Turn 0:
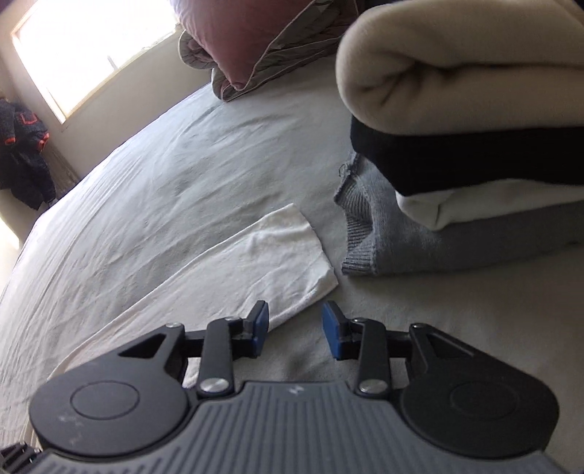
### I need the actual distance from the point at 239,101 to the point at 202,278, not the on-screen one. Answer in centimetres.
50.0 cm

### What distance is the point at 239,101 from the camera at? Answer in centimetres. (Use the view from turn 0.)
56.9 cm

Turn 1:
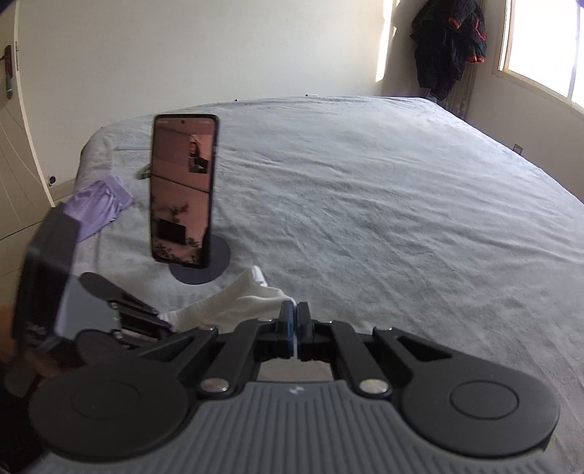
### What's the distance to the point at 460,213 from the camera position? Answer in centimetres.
47.1 cm

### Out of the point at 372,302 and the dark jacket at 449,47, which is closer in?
the point at 372,302

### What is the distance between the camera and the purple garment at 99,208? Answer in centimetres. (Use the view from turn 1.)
38.1 cm

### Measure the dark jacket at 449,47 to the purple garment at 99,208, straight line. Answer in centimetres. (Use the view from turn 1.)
243.0 cm

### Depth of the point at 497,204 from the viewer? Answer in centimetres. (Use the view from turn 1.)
52.7 cm

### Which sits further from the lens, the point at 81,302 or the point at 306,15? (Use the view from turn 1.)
the point at 306,15

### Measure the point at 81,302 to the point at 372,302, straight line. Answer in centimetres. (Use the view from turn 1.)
29.8 cm

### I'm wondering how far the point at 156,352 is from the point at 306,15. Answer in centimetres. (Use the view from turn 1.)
194.2 cm

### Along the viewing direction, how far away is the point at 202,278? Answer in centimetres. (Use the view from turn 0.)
22.6 cm

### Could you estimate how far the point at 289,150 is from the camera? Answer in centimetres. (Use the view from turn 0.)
30.3 cm

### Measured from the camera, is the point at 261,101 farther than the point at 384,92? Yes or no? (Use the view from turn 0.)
yes

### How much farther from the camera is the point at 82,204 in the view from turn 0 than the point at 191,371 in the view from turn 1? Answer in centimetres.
64.0 cm

